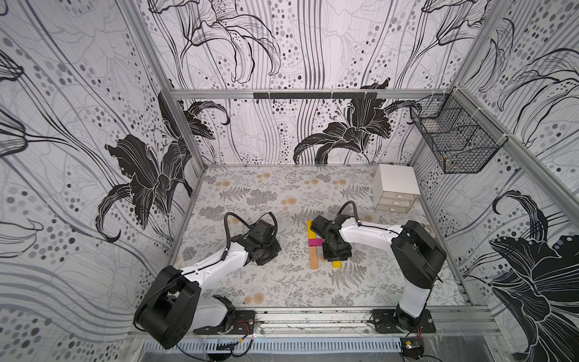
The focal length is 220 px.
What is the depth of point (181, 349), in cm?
71.2
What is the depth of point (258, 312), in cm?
78.8
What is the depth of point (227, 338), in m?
0.730
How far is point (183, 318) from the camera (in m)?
0.427
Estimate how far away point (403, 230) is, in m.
0.526
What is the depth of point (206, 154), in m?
1.213
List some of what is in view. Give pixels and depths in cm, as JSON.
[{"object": "white cable duct", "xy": [305, 344], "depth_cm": 71.5}, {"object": "white drawer box", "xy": [396, 191], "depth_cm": 92.2}]
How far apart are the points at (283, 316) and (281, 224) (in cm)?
36.4
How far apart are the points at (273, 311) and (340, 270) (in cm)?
29.1
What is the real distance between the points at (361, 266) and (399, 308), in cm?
22.9
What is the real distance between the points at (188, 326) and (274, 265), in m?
0.443
